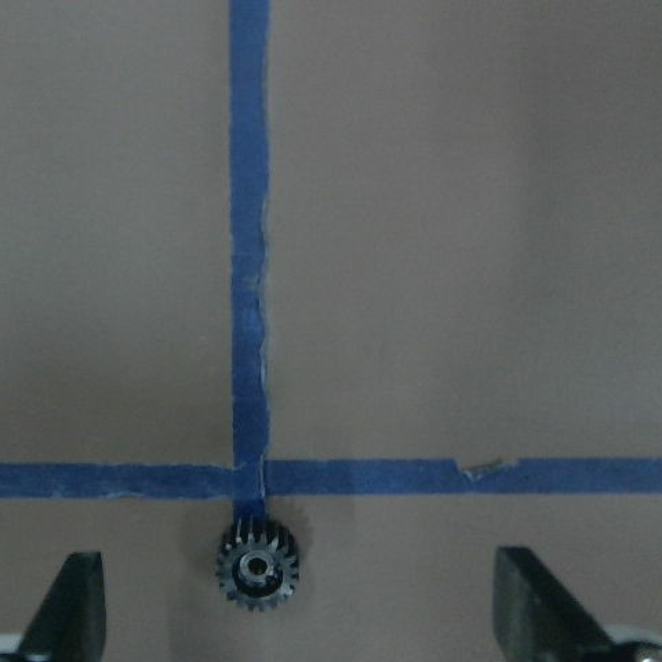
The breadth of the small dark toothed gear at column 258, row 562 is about 2.2 centimeters.
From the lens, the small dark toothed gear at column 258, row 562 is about 17.0 centimeters away.
